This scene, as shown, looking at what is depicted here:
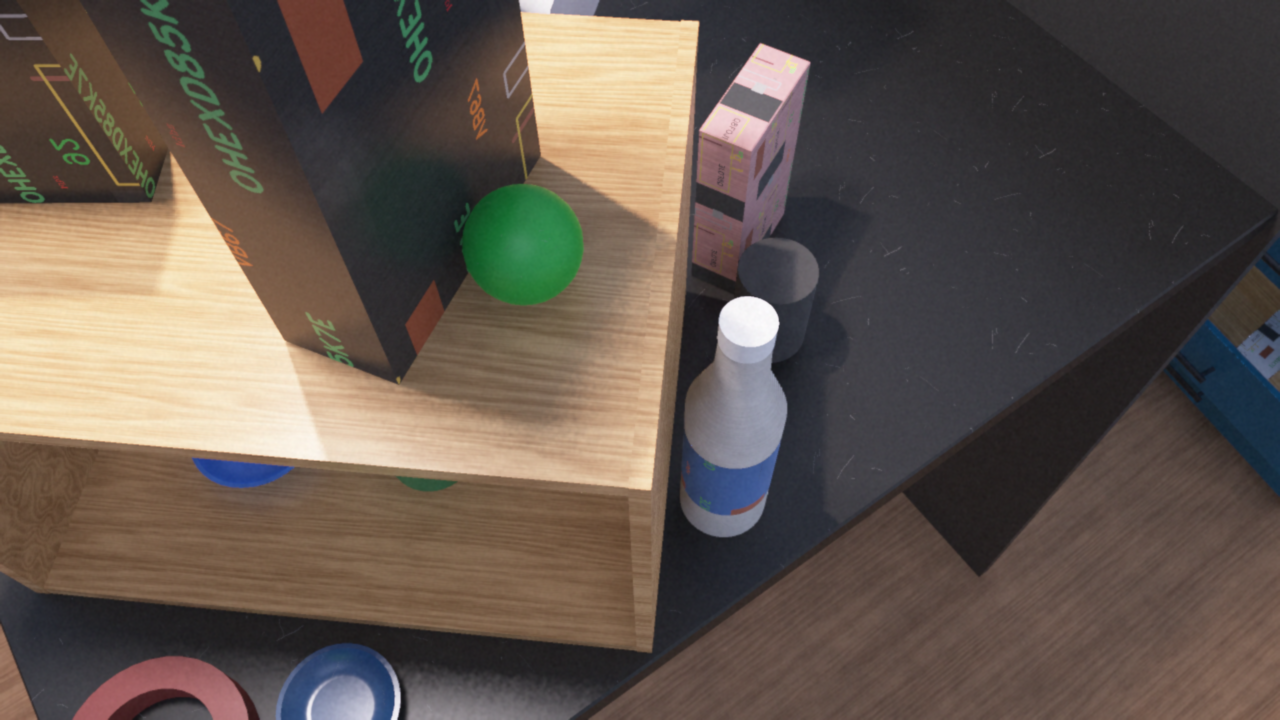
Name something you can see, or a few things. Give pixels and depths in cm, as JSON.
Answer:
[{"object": "cylinder", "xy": [781, 287], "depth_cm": 71.1}, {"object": "ball", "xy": [522, 244], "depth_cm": 43.7}]

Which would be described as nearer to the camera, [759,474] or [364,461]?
[364,461]

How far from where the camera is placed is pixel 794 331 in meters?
0.743

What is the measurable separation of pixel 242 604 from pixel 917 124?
0.663 m

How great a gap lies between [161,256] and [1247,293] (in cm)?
175.3

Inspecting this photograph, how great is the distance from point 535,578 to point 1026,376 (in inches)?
15.48

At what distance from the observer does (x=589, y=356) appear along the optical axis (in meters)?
0.466

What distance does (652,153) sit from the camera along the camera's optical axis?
1.729ft

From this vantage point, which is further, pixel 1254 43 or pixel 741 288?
pixel 1254 43

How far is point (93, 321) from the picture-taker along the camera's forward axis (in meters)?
0.479

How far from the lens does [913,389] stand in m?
0.762

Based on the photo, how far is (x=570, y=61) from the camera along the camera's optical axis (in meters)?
0.561

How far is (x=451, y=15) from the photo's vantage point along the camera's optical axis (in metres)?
0.390

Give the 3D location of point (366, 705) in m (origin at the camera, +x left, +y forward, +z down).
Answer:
(0.174, 0.648, 0.219)

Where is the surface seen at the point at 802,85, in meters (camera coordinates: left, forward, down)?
(-0.113, 0.710, -0.191)

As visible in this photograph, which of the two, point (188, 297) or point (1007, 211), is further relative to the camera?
point (1007, 211)

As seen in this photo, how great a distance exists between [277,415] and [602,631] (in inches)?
11.56

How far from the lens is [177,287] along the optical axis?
488 mm
